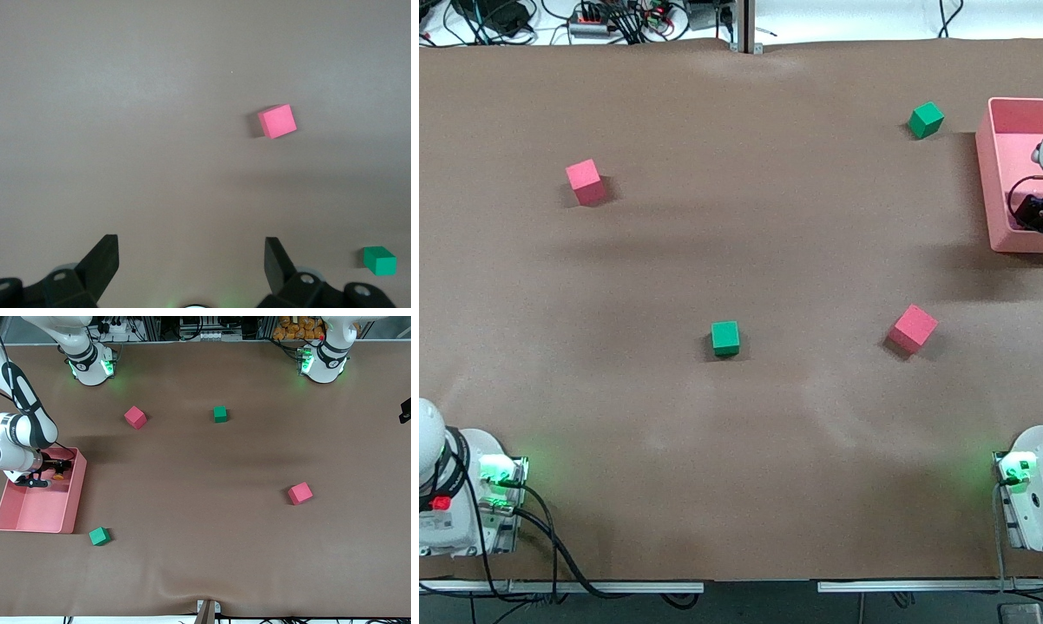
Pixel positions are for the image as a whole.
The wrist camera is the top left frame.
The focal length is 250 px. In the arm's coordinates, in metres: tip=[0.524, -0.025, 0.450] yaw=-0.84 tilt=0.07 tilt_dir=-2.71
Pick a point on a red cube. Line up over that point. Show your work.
Red cube: pixel (278, 122)
Going straight down, the gripper lands at: (206, 153)
Error right in the picture ~ 0.158 m
Error up in the picture ~ 0.075 m
Picture right, in the arm's axes = (cos(yaw), sin(yaw)) = (cos(-0.84), sin(-0.84)) = (0.667, -0.745)
Picture up, in the arm's axes = (-sin(yaw), cos(yaw)) = (0.745, 0.667)
Move = error right * picture right + error up * picture up = 0.158 * (0.667, -0.745) + 0.075 * (0.745, 0.667) = (0.161, -0.068) m
Target = tip + move = (0.524, -0.025) + (0.161, -0.068) = (0.685, -0.093) m
Length of the move = sqrt(0.161**2 + (-0.068)**2) = 0.175 m
Lined up already (within 0.02 m)? 0.175 >= 0.02, so no
